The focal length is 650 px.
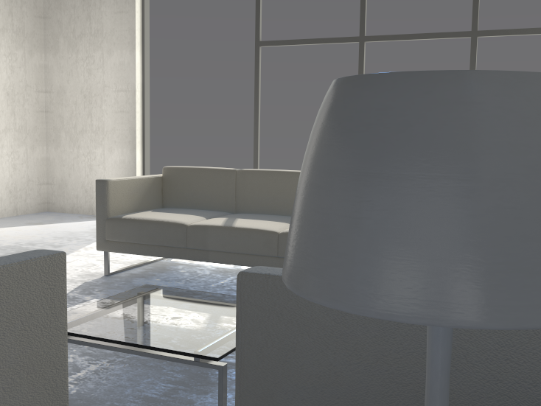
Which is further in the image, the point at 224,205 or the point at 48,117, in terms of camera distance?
the point at 48,117

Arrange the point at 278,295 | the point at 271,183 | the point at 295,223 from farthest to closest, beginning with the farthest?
the point at 271,183, the point at 278,295, the point at 295,223

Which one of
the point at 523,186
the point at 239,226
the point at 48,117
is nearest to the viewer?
the point at 523,186

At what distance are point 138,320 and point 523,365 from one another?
1.57 m

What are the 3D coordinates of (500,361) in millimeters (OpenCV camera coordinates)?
(403, 277, 1141)

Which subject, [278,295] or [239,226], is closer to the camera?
[278,295]

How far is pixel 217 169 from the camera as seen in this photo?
4308mm

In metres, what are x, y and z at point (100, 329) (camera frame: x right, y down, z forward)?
(-0.59, 0.44, 2.28)

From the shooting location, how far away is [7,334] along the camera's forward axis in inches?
53.9

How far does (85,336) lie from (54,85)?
5.42m

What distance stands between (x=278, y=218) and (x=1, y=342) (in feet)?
8.69

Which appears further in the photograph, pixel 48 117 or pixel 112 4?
pixel 48 117

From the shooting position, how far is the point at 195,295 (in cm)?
279

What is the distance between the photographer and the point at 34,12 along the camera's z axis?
6917 millimetres

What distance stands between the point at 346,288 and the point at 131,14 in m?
6.47

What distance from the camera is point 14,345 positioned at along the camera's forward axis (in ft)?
4.56

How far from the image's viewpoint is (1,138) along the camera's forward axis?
21.7ft

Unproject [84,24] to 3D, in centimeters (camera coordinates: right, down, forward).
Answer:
(-194, -186, 682)

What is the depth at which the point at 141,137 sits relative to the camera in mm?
6758

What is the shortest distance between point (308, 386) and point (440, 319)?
0.80 meters

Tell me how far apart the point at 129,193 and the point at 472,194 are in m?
3.77

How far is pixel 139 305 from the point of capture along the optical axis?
2603 mm

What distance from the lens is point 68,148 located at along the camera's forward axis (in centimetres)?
705
